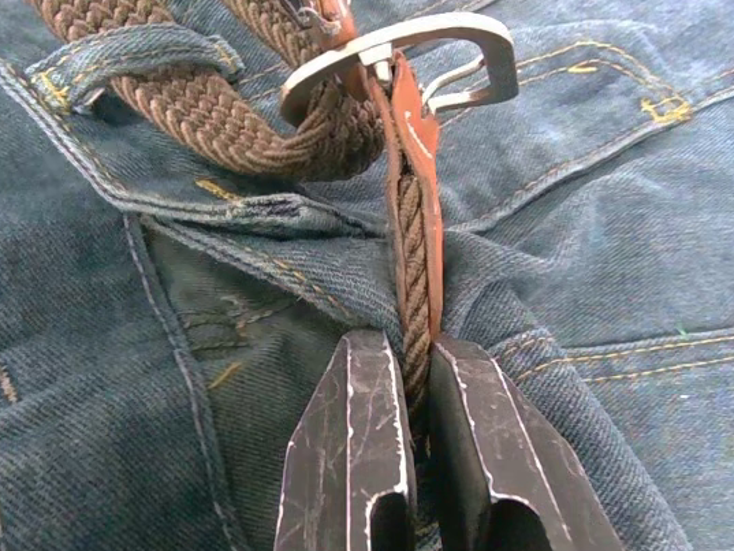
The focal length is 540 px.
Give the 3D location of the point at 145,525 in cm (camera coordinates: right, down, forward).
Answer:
(-3.9, 4.5, 9.4)

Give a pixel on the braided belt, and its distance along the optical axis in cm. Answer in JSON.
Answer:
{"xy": [412, 270], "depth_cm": 9.3}

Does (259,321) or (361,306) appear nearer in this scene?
(361,306)

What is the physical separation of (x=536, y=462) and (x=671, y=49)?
0.595 ft

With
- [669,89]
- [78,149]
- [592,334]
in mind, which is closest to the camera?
[78,149]

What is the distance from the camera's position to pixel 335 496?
58mm

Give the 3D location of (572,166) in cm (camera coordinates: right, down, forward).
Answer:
(6.0, -3.2, 15.7)

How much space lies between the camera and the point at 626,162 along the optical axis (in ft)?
0.531

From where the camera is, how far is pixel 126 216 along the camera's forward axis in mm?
129

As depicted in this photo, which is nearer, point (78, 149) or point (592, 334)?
point (78, 149)

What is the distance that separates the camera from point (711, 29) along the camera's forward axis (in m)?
0.191

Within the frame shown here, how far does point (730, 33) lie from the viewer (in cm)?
19.0

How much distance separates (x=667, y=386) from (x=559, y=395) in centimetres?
4.1

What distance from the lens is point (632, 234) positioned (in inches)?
5.95

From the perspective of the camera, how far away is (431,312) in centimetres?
9.2

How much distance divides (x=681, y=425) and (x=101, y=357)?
0.140m

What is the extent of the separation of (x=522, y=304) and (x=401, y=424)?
7.6cm

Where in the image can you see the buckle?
(403, 52)

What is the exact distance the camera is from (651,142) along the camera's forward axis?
0.166 metres
